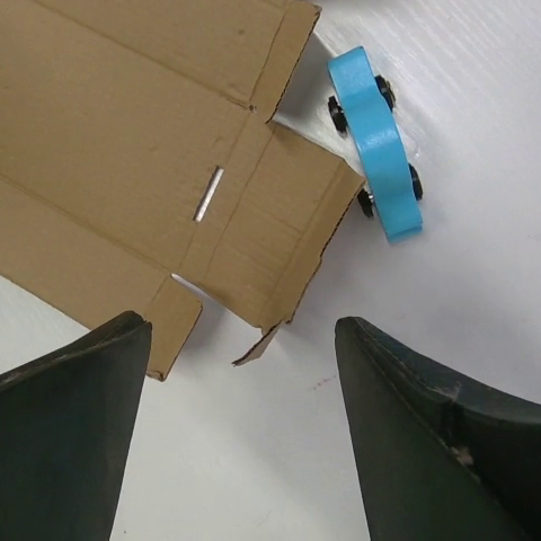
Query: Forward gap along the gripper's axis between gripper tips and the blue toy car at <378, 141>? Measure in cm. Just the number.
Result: 5.4
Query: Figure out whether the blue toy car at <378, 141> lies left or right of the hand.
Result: right
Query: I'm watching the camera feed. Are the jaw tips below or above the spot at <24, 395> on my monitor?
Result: above
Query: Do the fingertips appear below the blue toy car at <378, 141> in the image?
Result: yes
